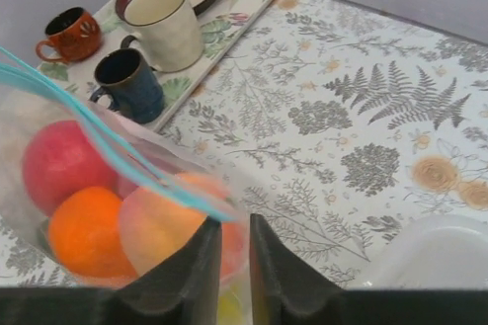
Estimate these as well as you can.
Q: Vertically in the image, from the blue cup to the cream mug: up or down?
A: up
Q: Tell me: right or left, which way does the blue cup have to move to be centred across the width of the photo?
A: right
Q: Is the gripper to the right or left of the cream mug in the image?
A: right
